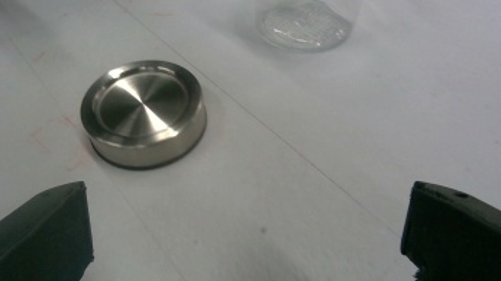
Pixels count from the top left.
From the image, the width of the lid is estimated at 6.8 centimeters.
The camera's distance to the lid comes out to 18.0 centimeters.
